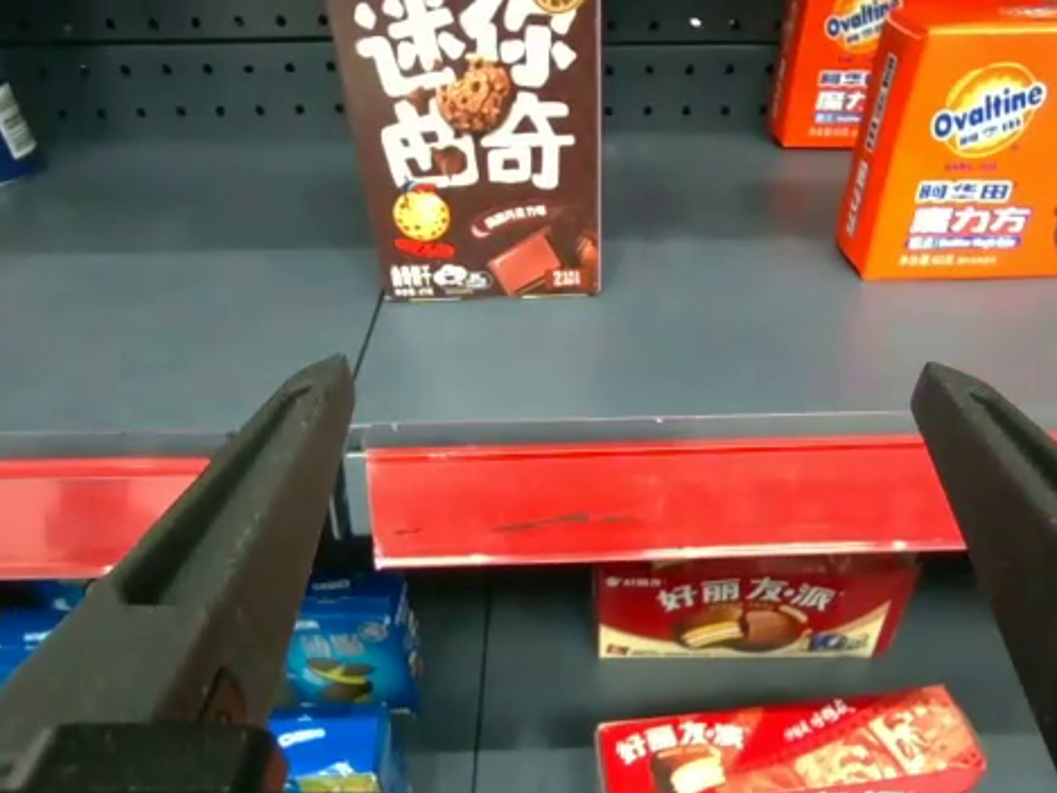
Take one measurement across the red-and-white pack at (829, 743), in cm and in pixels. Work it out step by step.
Real size ≈ 24.1 cm
Endpoints: (597, 743), (976, 743)
Size in pixels = 976 - 597 = 379 px
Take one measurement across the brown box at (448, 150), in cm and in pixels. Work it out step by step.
Real size ≈ 9.1 cm
Endpoints: (357, 150), (599, 150)
Size in pixels = 599 - 357 = 242 px
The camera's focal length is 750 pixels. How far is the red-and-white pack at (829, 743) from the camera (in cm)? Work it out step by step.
Depth = focal length × real size / size in pixels = 750 × 24.1 / 379 = 47.7 cm
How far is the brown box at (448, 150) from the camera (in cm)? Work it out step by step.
Depth = focal length × real size / size in pixels = 750 × 9.1 / 242 = 28.2 cm
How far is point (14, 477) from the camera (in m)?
0.240
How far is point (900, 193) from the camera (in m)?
0.300
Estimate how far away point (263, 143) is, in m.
0.459
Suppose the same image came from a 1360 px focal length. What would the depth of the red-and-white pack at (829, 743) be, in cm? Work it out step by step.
Depth = focal length × real size / size in pixels = 1360 × 24.1 / 379 = 86.5 cm
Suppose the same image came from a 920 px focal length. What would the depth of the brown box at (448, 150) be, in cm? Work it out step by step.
Depth = focal length × real size / size in pixels = 920 × 9.1 / 242 = 34.6 cm
